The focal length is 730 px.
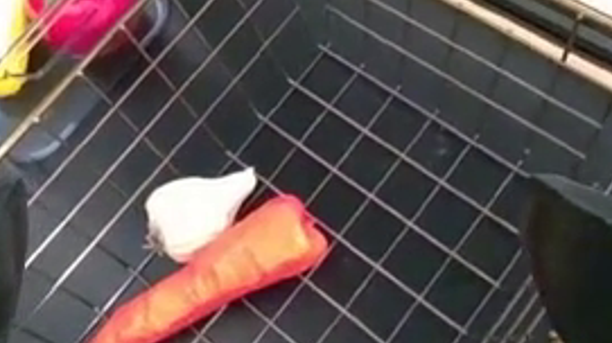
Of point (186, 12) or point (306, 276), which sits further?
point (186, 12)

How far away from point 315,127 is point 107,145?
12.9 cm

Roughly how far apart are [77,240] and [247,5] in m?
0.180

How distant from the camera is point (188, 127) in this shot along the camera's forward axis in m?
0.441

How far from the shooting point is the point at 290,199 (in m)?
0.375

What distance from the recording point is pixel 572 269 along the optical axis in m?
0.101

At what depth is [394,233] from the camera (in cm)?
40.2

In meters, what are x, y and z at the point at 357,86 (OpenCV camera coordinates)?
(0.029, -0.050, 0.434)

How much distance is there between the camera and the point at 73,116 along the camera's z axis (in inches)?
17.79

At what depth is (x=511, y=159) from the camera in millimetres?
408

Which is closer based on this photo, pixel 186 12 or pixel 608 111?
pixel 608 111

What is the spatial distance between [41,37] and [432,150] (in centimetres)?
22.5

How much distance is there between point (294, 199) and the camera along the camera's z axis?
377mm

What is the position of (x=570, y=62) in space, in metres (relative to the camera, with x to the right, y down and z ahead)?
(0.144, -0.062, 0.419)

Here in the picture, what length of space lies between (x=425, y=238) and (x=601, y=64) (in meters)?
0.137

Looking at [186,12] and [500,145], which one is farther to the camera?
[186,12]

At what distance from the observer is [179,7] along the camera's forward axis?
0.477 meters

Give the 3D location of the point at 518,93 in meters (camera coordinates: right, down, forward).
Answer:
(0.115, -0.044, 0.418)

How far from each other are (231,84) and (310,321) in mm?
147

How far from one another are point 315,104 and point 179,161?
8.7 centimetres

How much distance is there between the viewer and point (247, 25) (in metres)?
0.459
